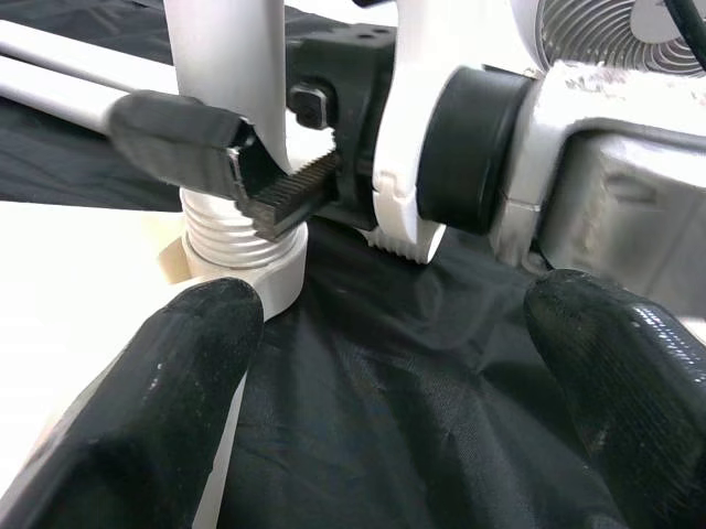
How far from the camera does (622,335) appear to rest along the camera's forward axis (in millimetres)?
68

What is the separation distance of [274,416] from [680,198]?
0.428 ft

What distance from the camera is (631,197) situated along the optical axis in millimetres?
90

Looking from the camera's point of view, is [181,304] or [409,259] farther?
[409,259]

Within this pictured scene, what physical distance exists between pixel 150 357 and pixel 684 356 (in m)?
0.074

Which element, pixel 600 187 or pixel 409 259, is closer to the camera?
pixel 600 187

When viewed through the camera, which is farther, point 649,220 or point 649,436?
point 649,220

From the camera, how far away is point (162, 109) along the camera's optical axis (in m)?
0.117

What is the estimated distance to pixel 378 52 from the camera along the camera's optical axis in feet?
0.365

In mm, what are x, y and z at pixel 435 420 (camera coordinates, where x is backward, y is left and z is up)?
(-158, -29, -55)

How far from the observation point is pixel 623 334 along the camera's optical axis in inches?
2.69

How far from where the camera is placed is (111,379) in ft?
0.204

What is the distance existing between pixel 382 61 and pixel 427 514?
5.02 inches

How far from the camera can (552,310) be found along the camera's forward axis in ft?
0.282

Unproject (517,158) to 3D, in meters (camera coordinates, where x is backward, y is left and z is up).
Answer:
(-0.101, -0.037, 0.024)

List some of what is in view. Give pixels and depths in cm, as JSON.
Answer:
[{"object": "threaded corner socket", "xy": [237, 237], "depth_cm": 15.4}]

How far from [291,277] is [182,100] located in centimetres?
7.8

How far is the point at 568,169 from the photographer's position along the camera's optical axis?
0.100 m
